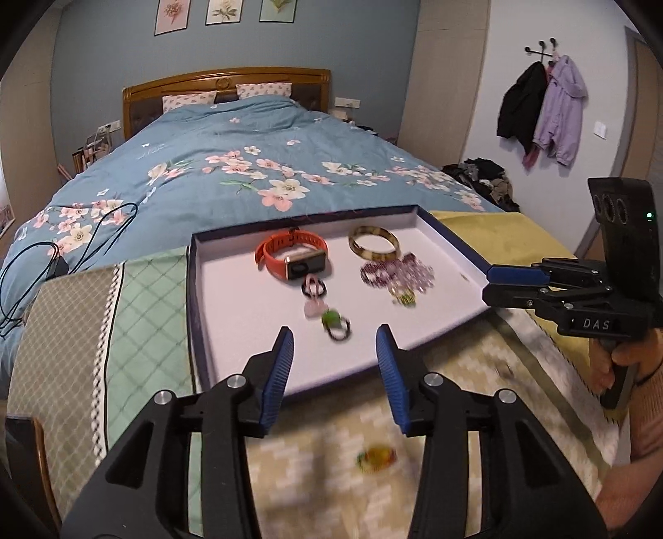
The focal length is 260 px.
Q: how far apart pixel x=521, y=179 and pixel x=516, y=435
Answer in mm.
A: About 1876 millimetres.
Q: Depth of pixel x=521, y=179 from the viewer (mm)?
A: About 1313 millimetres.
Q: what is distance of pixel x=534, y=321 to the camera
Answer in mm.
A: About 233 millimetres.
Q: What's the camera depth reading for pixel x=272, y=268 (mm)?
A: About 238 millimetres.
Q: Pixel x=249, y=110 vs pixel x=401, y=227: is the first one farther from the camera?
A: Yes.
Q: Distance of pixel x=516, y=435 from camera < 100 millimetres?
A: Yes.
